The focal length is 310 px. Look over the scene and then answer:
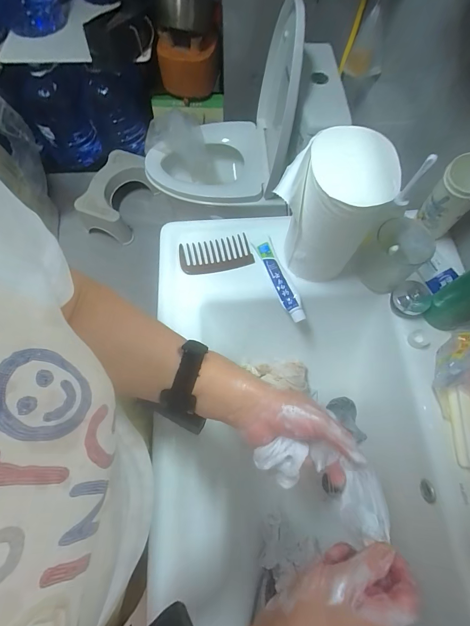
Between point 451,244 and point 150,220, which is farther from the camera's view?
point 150,220

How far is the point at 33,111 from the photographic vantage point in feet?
4.762

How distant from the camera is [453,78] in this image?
0.711m

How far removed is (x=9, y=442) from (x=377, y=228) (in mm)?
492

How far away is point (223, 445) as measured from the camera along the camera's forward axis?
0.484m

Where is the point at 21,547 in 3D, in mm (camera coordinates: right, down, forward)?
(-85, 93, 124)

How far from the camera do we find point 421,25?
66.1cm

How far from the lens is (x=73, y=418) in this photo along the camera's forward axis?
0.500 ft

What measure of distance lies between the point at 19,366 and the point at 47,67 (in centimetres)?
172.4

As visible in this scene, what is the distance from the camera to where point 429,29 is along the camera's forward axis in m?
0.657

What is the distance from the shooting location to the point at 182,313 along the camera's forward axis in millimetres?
515

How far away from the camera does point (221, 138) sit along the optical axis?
124.4 cm

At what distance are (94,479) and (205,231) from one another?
1.483 feet

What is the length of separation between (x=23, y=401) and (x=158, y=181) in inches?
48.06

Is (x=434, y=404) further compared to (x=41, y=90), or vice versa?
(x=41, y=90)

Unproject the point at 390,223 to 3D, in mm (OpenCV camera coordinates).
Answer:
(233, -134, 470)

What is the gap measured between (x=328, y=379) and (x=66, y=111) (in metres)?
1.689

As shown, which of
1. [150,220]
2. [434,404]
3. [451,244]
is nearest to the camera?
[434,404]

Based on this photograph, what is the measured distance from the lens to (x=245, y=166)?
1.350 m

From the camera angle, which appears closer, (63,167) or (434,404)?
(434,404)

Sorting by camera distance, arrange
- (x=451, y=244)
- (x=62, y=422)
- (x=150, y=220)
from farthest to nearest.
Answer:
(x=150, y=220) > (x=451, y=244) > (x=62, y=422)

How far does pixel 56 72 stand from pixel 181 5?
60.3 centimetres

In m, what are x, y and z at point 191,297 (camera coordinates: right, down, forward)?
(-0.072, -0.026, 0.511)
